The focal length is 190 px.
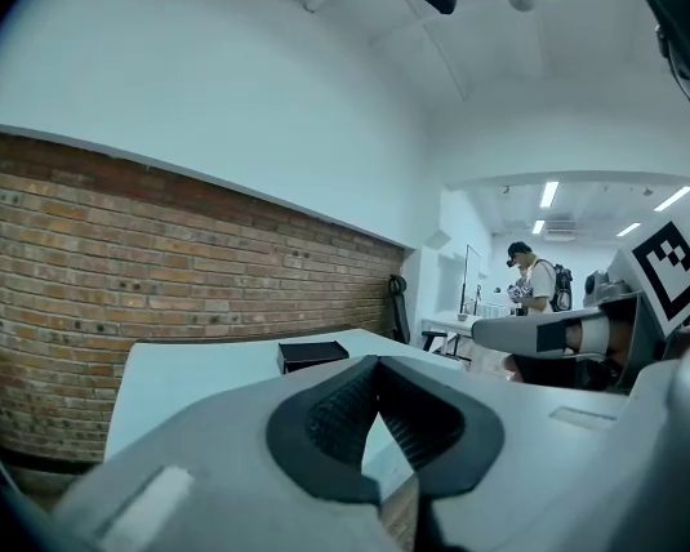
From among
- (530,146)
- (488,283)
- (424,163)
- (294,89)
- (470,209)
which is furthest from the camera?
(488,283)

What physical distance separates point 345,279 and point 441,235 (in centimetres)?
105.9

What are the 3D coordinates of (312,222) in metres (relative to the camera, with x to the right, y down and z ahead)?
(-0.191, -0.309, 1.109)

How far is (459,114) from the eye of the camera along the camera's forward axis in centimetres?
145.2

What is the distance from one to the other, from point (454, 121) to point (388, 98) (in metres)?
0.841

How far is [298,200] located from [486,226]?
5621 mm

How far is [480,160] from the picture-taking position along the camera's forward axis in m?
1.329

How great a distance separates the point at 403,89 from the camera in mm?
1370

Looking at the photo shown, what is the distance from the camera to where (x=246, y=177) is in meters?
0.719

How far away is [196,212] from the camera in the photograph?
0.714 meters

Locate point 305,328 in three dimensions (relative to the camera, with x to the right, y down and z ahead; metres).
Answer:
(-0.238, 0.308, 1.140)

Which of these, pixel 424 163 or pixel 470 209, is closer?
pixel 424 163

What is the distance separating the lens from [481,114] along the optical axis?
1280mm

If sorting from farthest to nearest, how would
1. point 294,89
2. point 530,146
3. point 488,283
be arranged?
point 488,283, point 530,146, point 294,89

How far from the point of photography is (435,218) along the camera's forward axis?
1.610m

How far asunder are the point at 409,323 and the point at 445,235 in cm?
91.8

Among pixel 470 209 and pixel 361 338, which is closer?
pixel 361 338

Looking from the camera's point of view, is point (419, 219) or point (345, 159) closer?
point (345, 159)

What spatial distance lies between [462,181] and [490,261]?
5.088 meters

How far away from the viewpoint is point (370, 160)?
118.8cm

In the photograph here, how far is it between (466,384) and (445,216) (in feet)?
6.342

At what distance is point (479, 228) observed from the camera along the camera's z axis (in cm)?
370.4

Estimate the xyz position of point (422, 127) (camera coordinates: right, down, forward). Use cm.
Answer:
(79.5, -162.0, 165.8)
